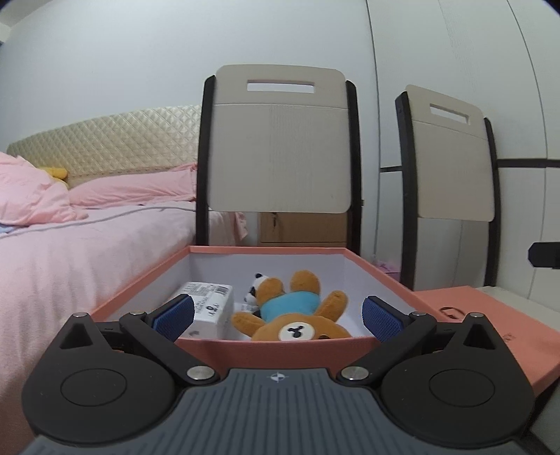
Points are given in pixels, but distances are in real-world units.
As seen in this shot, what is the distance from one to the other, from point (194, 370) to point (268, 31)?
5.343 ft

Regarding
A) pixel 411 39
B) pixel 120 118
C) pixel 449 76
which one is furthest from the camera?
pixel 120 118

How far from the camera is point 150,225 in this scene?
0.39 meters

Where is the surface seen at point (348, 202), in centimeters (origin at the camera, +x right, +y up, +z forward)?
(14.1, 6.4, 50.8)

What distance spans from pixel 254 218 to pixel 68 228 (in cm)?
89.9

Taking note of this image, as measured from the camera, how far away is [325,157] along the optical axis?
499 millimetres

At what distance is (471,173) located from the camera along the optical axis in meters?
0.51

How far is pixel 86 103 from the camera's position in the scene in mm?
1113

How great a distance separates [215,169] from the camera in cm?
49.1

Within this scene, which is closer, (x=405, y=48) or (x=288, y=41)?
(x=405, y=48)

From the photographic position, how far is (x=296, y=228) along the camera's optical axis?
0.94 m

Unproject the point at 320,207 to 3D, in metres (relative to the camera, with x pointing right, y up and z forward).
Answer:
(0.082, 0.054, 0.506)

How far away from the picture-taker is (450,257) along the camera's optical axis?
2.537ft

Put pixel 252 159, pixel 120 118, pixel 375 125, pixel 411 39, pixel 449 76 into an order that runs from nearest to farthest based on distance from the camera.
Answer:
pixel 252 159 < pixel 449 76 < pixel 411 39 < pixel 120 118 < pixel 375 125

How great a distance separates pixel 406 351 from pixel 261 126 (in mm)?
496

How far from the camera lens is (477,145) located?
51.1 cm

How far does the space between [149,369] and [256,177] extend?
0.46 m

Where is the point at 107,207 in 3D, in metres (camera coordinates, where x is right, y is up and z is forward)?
(-0.600, 0.097, 0.781)

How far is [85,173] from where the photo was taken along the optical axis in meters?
1.09

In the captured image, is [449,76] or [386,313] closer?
[386,313]

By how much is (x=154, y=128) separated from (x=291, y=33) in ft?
3.07

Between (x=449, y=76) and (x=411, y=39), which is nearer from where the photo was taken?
(x=449, y=76)

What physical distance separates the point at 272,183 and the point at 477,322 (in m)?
0.45
